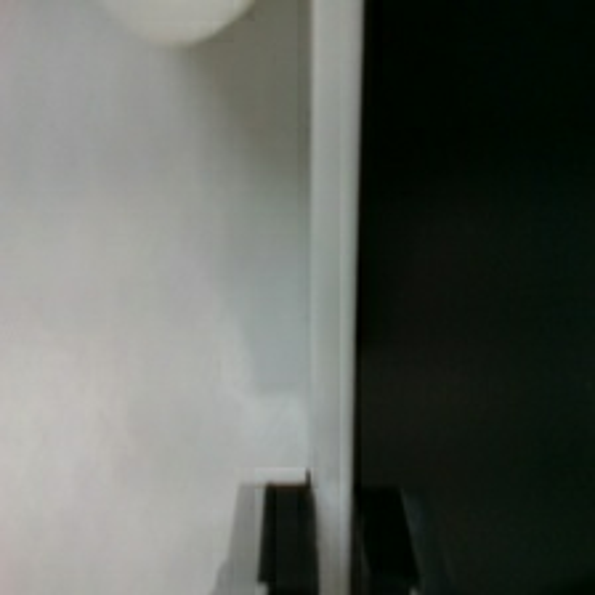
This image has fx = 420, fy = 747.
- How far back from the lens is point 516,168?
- I'd estimate 0.093 meters.
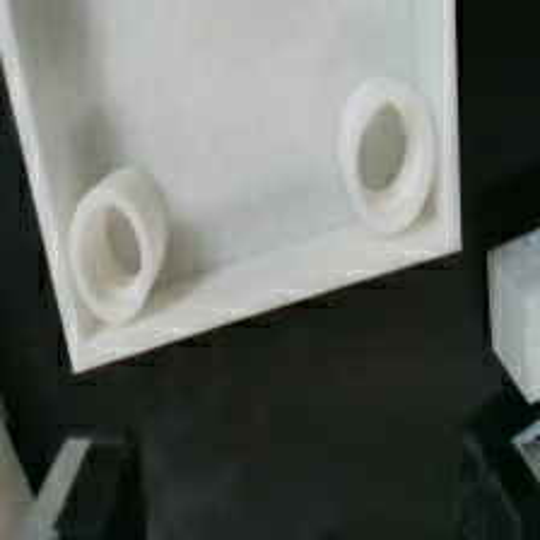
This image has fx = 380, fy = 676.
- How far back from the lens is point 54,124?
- I'd estimate 0.155 meters.
